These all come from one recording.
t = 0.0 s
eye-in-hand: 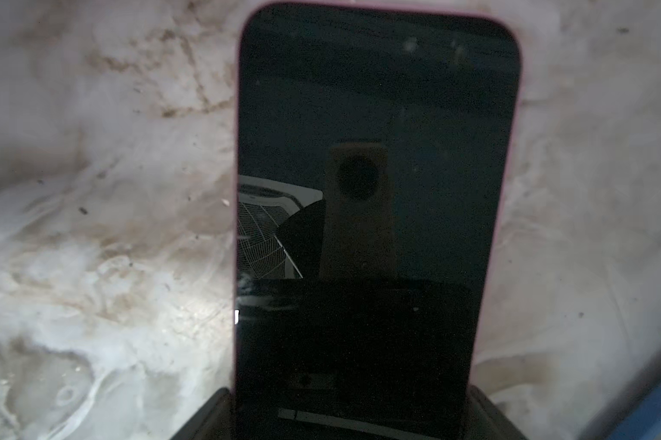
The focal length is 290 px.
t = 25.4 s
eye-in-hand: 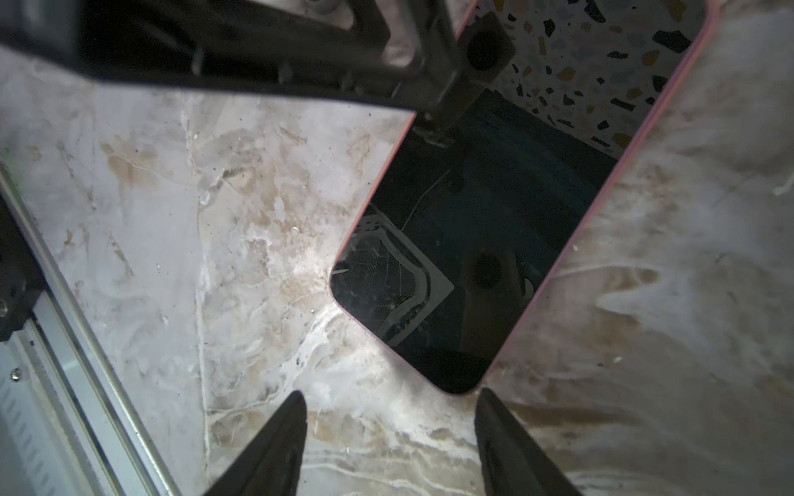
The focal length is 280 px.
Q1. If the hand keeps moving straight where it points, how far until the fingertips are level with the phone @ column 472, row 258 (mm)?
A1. 40 millimetres from the fingertips.

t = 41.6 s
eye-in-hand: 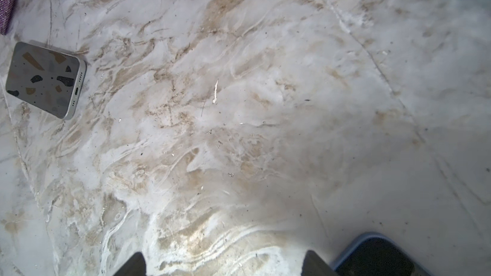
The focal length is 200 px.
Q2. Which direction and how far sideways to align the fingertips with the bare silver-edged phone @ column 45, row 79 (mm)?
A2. My estimate is 221 millimetres left.

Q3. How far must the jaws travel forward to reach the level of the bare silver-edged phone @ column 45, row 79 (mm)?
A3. Around 201 millimetres forward.

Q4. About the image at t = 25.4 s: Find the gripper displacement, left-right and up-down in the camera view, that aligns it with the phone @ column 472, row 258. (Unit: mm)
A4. Roughly 35 millimetres right and 31 millimetres up.

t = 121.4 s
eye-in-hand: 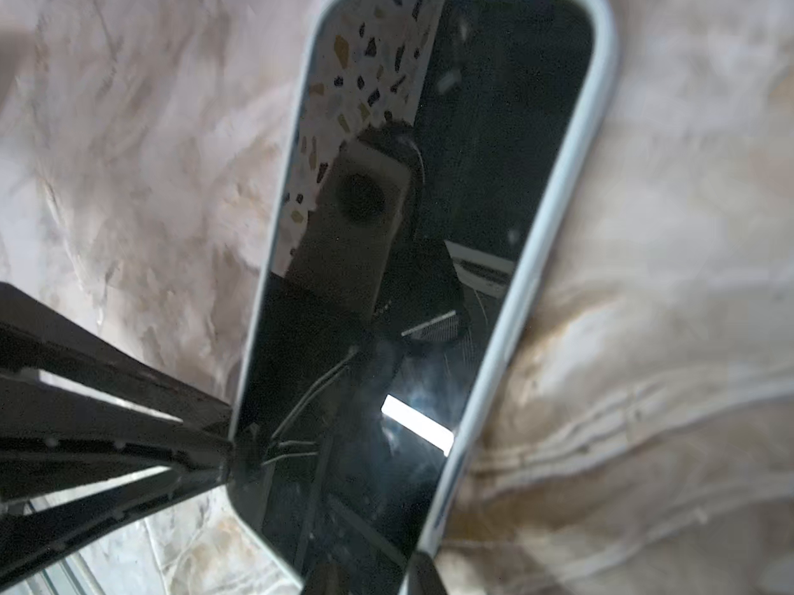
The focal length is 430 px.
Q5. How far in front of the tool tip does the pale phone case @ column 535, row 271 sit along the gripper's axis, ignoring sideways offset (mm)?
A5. 22 millimetres along the approach axis.

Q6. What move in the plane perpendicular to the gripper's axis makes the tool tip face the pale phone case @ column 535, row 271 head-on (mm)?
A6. Slide 34 millimetres right and 58 millimetres up.

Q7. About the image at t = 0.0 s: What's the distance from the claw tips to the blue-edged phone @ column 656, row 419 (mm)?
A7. Around 94 millimetres to the blue-edged phone @ column 656, row 419.

